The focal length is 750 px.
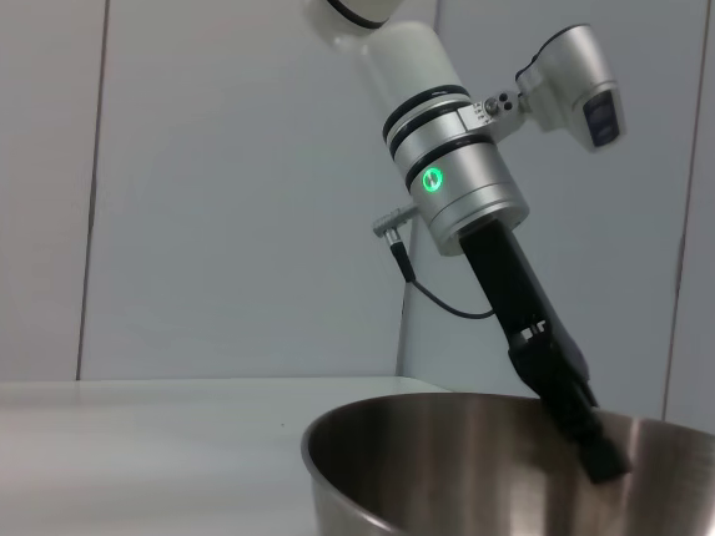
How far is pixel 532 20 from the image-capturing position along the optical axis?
85.5 cm

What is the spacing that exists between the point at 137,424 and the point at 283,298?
0.311 meters

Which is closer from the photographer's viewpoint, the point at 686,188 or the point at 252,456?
the point at 252,456

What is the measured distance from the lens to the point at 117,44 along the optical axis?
79.9 cm

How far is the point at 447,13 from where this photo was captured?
3.234ft

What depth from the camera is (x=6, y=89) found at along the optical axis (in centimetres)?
75.2

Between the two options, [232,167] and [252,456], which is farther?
[232,167]

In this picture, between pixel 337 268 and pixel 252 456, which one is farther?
pixel 337 268

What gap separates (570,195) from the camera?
0.800 metres

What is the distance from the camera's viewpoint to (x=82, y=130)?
2.599 feet

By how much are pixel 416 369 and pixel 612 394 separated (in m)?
0.326

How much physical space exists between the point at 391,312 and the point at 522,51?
0.371m

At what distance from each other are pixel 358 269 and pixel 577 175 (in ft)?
1.032

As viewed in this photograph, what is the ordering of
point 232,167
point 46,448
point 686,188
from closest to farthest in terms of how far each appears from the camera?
point 46,448 < point 686,188 < point 232,167

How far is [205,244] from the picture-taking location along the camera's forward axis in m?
0.875

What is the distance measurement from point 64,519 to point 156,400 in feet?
1.056

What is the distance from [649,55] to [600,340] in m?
0.279

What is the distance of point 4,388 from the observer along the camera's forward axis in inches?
29.24

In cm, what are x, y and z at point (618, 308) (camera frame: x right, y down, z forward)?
(25.6, 4.0, 74.4)

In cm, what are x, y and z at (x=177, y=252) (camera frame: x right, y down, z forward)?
(-20.4, -1.8, 85.9)

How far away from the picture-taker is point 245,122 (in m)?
0.882

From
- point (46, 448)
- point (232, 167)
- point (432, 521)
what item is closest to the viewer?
point (432, 521)

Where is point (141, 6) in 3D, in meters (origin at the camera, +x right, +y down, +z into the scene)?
(-0.228, -0.276, 0.808)
